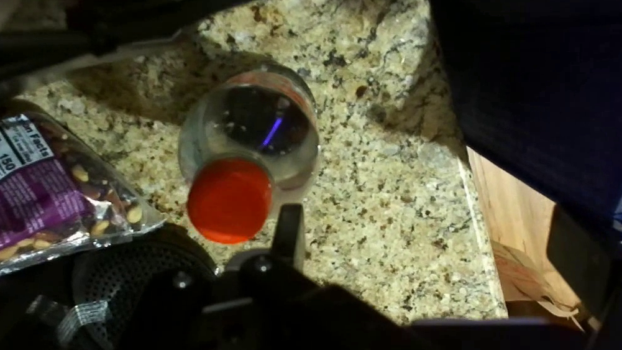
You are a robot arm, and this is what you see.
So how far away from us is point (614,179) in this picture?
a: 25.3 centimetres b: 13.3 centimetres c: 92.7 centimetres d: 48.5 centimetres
a
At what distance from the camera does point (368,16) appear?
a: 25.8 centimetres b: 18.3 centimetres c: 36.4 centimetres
c
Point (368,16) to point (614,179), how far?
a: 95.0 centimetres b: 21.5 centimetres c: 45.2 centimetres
b
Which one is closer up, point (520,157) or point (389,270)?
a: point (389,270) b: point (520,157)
b
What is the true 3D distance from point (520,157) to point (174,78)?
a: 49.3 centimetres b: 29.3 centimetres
b
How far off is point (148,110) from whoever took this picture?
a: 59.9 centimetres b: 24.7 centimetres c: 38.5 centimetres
c
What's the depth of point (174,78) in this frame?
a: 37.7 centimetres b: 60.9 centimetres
a
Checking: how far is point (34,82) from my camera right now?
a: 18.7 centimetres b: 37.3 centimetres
b
